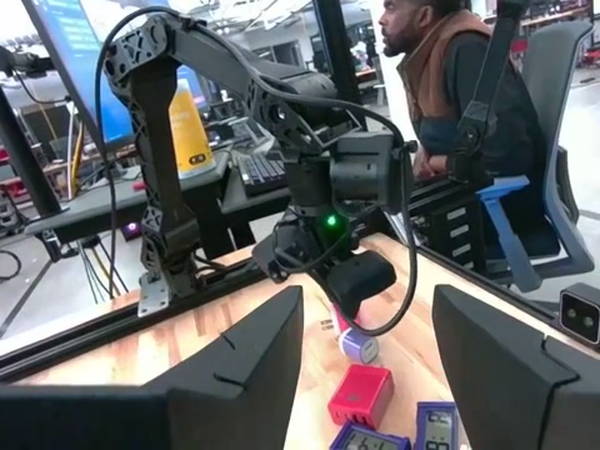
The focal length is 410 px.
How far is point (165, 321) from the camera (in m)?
0.658
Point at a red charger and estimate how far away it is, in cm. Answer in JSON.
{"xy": [364, 393], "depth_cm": 38.0}
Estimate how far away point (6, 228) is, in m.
4.984
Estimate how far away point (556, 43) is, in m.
1.023
